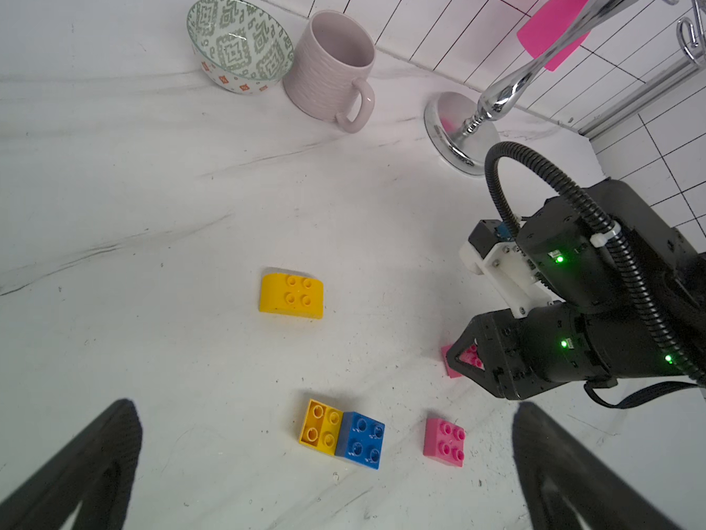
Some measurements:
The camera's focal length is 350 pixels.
Input: relative to the blue cube located at (361, 432), is the lilac mug down or up in the photo
Output: Up
Input: If the gripper fingers can only open to 200 millimeters, is the lilac mug too wide to fit between them? (Y/N)
Output: N
Input: Given the patterned bowl located at (242, 47), is the blue cube located at (361, 432) left or right of it in the image?
Output: Right
Input: Does moving the patterned bowl located at (242, 47) to where the blue cube located at (361, 432) is mean moving it farther from the camera or closer to the camera?
Output: Closer
Input: Answer farther or closer: relative to the camera, which way must the lilac mug move to reach the blue cube located at (361, 432)?
Output: Closer
